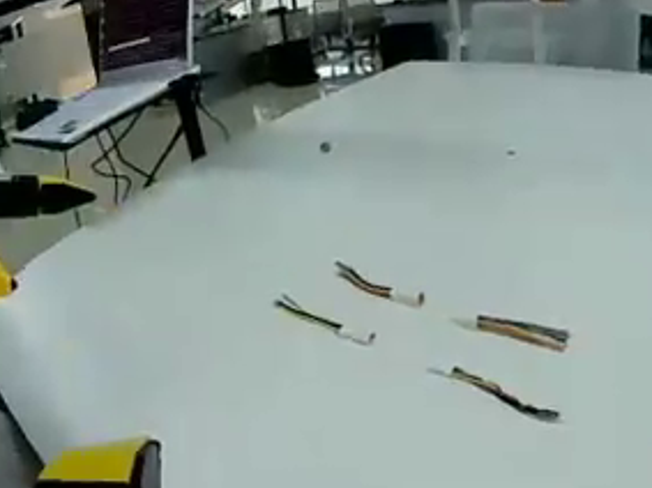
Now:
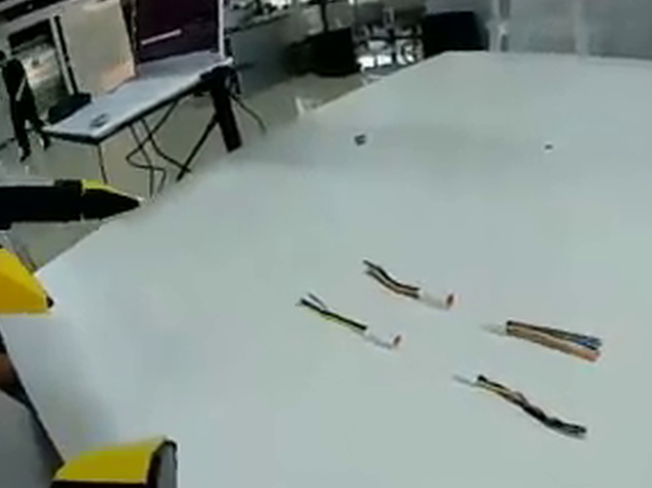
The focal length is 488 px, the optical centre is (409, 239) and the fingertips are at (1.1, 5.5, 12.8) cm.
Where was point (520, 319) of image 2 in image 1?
[491, 314]
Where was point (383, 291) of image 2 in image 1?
[356, 291]
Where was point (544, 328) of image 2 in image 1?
[515, 321]
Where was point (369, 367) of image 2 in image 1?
[345, 363]
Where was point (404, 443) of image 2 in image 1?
[384, 434]
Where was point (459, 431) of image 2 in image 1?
[435, 423]
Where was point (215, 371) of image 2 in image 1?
[192, 372]
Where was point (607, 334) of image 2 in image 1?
[574, 326]
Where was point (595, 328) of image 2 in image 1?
[563, 320]
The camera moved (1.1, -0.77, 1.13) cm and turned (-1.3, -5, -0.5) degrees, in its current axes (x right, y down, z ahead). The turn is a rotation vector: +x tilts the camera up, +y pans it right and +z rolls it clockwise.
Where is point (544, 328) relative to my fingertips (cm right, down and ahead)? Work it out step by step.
In image 1: (515, 321)
Lens distortion: too large to triangulate
Estimated depth ≈ 32.3 cm
Right of the camera ≈ 9.3 cm
Down from the camera ≈ 6.1 cm
Offset = (right, down, depth) - fingertips = (9.3, 6.1, 32.3) - (1.1, 5.5, 12.8) = (8.2, 0.6, 19.5) cm
If I closed now, would that point be between the fingertips? no
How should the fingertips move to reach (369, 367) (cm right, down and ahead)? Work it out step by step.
In image 1: (345, 363)
Lens distortion: small
With the camera's turn undone = (345, 363) rotated by (1.3, 5, 0.5) degrees = (387, 350)
Shift in x = 387 - 369 = 18 px
Pixels from centre = 387 - 409 = -22 px
Depth = (focal length × move right - pixels from centre × move ahead) / shift = (488 × 1.1 - (-22) × 1.13) / 18 = (536.8 - (-24.86)) / 18 = 561.66 / 18 = 31.2 cm
Right of the camera ≈ -2.6 cm
Down from the camera ≈ 8.4 cm
Offset = (right, down, depth) - fingertips = (-2.6, 8.4, 31.2) - (1.1, 5.5, 12.8) = (-3.7, 2.9, 18.4) cm
If I closed now, would that point be between the fingertips? no
